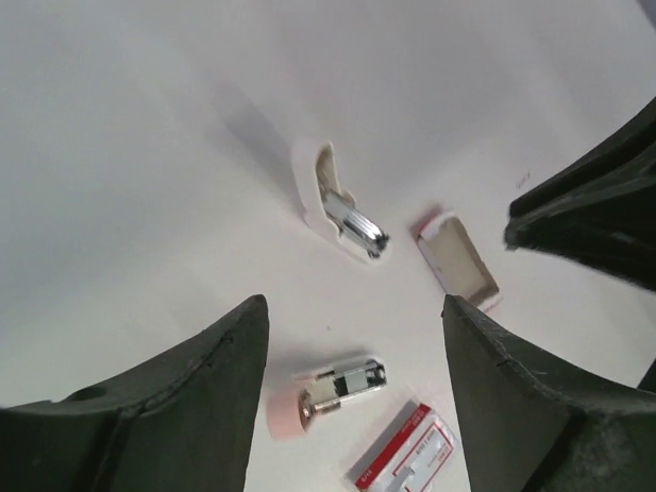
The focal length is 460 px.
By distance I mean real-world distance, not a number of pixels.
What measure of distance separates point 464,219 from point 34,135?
290mm

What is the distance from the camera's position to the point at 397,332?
1.038 feet

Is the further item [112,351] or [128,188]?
[128,188]

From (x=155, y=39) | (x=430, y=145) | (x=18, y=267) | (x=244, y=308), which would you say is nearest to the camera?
(x=244, y=308)

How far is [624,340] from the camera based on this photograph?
389mm

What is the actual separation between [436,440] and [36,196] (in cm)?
27.8

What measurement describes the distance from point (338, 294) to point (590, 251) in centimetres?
15.7

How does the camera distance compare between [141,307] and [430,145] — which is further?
[430,145]

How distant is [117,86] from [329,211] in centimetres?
15.1

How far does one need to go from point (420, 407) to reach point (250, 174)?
0.19 m

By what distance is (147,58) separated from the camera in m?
0.30

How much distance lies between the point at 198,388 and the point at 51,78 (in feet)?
0.89

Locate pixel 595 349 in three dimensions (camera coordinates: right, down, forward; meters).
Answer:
(0.230, 0.089, 0.375)

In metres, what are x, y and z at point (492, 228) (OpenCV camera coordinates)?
(0.135, -0.014, 0.365)

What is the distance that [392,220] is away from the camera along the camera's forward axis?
1.100ft

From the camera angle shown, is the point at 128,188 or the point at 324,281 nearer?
the point at 128,188

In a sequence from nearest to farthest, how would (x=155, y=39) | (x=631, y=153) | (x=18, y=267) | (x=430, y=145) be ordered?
(x=631, y=153)
(x=18, y=267)
(x=155, y=39)
(x=430, y=145)

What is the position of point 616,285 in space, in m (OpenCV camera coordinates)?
(0.264, 0.036, 0.399)

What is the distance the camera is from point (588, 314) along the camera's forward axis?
0.38m

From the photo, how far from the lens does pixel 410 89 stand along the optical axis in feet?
1.21

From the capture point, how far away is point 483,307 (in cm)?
33.5

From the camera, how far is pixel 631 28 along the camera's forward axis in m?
0.50

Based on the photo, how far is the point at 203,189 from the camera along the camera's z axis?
29.5cm
